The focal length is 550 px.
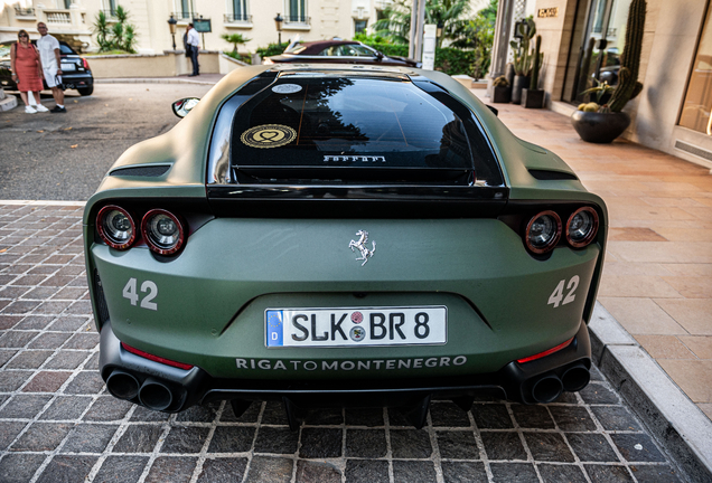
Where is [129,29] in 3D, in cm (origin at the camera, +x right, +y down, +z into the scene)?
(-1430, -1339, 3447)

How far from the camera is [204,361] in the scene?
1884mm

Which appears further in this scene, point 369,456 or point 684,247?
point 684,247

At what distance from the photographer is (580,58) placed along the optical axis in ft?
45.1

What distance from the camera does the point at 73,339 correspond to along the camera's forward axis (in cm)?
313

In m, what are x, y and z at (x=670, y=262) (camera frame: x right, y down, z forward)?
(2.51, 0.17, 4.37)

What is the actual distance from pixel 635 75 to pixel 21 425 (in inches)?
401

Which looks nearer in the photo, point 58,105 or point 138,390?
point 138,390

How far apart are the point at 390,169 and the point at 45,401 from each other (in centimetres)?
198

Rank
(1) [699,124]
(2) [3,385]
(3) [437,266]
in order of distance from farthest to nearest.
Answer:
(1) [699,124] > (2) [3,385] > (3) [437,266]

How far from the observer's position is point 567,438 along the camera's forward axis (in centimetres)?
241

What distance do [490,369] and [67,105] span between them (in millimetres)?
15328

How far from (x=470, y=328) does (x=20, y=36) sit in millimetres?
13692

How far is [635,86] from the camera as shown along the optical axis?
942 cm

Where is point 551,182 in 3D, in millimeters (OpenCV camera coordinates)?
(740, -223, 2070)

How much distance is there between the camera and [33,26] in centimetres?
3906

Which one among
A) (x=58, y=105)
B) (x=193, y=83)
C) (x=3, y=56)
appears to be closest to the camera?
(x=58, y=105)

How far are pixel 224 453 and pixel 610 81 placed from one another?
435 inches

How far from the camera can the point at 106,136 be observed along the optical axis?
399 inches

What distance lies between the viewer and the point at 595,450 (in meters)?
2.34

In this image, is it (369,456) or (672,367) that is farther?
(672,367)

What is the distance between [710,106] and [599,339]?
22.9 ft

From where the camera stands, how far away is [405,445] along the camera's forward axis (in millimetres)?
2332
